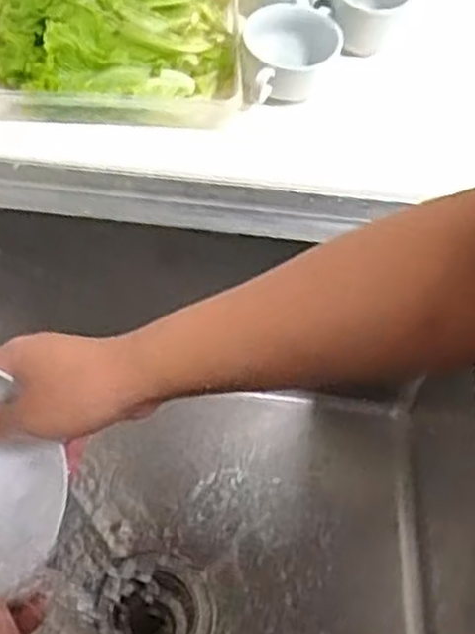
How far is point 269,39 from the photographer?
2.764 ft

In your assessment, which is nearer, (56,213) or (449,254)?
(449,254)

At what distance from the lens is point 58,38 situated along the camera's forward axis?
2.475ft

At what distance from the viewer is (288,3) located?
85.2 centimetres

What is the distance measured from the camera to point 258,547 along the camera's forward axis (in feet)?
2.77

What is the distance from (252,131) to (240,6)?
15.7 cm

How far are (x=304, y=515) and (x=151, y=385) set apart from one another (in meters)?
0.49

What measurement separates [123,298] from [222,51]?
0.29 metres

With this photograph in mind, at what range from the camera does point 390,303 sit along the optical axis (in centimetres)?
37.1

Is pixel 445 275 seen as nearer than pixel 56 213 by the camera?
Yes

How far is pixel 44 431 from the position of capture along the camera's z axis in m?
0.43

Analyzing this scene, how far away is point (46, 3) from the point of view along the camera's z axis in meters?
0.79

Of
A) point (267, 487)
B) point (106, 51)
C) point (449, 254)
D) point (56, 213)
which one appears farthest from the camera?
point (267, 487)

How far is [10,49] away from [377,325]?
58.5cm

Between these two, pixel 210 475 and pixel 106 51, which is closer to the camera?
pixel 106 51

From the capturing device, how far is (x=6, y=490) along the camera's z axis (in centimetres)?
46.9

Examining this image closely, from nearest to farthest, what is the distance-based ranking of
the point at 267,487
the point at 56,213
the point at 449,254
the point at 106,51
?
the point at 449,254 → the point at 56,213 → the point at 106,51 → the point at 267,487

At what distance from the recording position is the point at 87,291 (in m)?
0.76

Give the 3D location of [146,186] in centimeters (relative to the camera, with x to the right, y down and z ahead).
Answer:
(-8.3, -11.8, 70.1)

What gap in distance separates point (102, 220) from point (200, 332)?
12.63 inches

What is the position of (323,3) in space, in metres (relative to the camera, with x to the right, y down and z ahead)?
(0.093, -0.342, 0.852)

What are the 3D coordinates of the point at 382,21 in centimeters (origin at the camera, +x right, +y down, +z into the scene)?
(15.4, -31.7, 84.7)

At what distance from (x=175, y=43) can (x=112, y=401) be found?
19.95 inches
